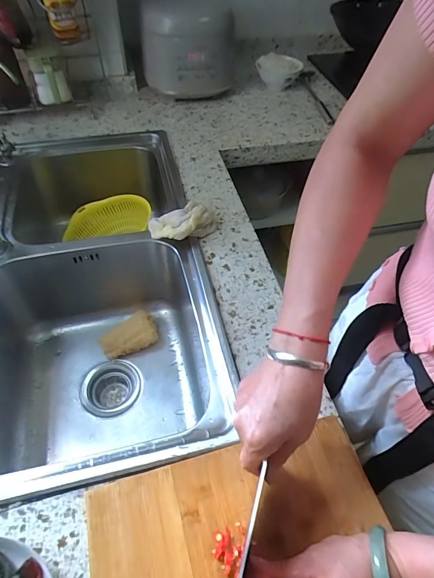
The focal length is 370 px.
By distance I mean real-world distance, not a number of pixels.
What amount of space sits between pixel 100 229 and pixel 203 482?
27.28 inches

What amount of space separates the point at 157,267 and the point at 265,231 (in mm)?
611

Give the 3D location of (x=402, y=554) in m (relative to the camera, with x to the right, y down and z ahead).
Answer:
(0.158, 0.226, 0.311)

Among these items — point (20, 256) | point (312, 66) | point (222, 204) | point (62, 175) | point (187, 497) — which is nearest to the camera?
point (187, 497)

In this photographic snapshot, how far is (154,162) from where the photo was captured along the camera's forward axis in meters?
0.871

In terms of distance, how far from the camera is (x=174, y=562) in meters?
0.346

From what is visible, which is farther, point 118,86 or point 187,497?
point 118,86

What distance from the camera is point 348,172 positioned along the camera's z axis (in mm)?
327

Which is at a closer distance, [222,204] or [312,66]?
[222,204]

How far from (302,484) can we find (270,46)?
4.339ft

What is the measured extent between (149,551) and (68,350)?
0.474 m

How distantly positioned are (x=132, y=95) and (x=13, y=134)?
1.082 feet

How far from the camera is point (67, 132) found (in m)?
0.863

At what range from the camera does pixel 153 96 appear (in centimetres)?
97.0

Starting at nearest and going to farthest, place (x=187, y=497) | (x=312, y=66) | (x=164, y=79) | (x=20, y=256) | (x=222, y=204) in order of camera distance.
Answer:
(x=187, y=497) → (x=20, y=256) → (x=222, y=204) → (x=164, y=79) → (x=312, y=66)

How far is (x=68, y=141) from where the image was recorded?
0.835 meters

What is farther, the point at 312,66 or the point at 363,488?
the point at 312,66

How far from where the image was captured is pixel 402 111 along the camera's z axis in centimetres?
28.2

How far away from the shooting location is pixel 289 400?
314 millimetres

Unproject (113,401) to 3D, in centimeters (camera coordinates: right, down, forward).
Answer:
(-20.6, 22.5, 73.0)

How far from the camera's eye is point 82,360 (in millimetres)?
728

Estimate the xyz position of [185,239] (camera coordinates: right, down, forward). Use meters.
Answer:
(-0.056, -0.087, 0.648)

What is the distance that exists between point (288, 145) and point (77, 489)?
814 mm
